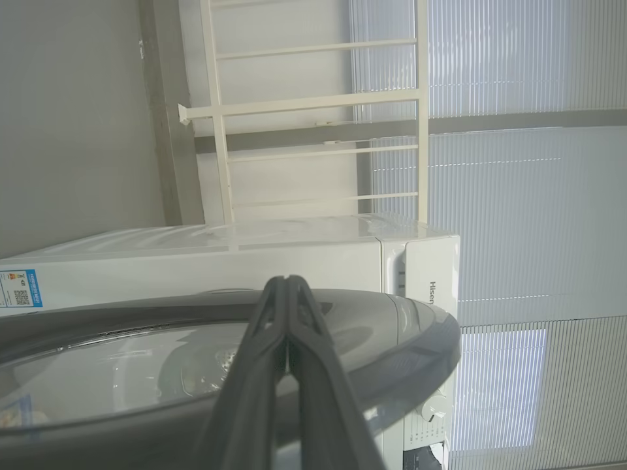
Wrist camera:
Q1. How far is the spot at 283,36 from where the picture was taken? No need to be exact.
A1. ~1104 millimeters

Q2. Can the camera see the machine right now? Return a boolean.
A2. true

